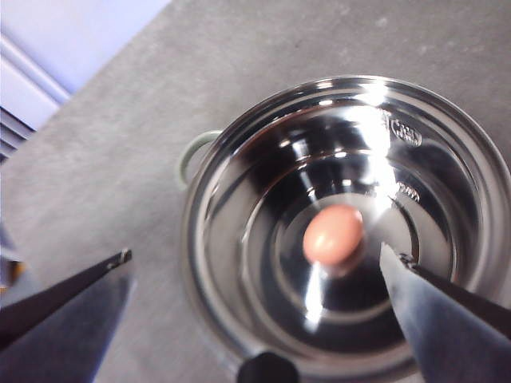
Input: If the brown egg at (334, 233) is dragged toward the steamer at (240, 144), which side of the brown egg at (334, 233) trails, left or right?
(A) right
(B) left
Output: A
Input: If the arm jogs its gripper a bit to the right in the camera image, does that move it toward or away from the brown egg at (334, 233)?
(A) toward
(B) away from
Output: A
